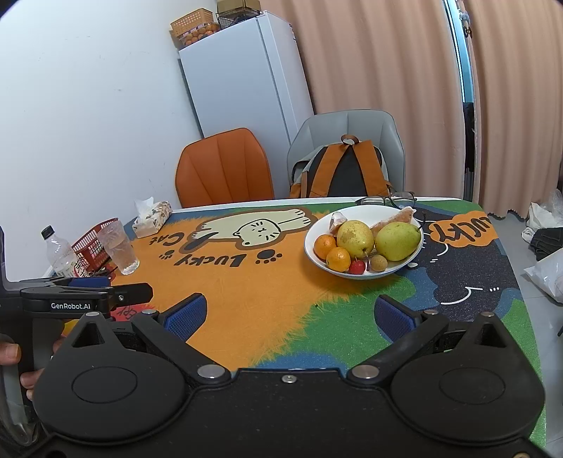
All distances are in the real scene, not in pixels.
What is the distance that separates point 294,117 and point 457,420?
4.183ft

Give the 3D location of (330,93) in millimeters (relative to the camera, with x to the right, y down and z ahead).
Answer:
(254, -860, 1443)

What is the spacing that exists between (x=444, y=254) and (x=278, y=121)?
3.372ft

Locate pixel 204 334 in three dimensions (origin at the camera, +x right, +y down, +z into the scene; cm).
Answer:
(-13.3, 15.9, 37.3)

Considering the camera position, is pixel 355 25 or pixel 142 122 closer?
pixel 142 122

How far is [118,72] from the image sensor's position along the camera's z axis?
0.800m

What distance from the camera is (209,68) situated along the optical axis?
110.3 centimetres

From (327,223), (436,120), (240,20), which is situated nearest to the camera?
(327,223)

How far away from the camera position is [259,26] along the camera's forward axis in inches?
36.63

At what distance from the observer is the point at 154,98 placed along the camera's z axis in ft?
3.355

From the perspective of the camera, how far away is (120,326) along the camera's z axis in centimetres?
7.5

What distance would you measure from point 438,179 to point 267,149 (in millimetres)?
1098

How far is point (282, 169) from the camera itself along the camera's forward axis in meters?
1.306

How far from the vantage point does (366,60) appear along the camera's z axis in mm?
1259

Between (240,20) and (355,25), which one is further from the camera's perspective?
(355,25)

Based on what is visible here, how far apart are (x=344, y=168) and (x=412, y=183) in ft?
3.056

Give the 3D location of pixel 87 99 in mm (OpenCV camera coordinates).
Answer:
(-791, -521, 695)

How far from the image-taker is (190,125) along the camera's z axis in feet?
4.184

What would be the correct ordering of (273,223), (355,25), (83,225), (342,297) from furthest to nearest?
(355,25) → (83,225) → (273,223) → (342,297)

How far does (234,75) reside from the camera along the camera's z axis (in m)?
1.097

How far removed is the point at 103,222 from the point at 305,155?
80.2cm

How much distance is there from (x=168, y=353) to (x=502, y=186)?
1.978 meters

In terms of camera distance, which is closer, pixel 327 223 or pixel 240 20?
pixel 327 223
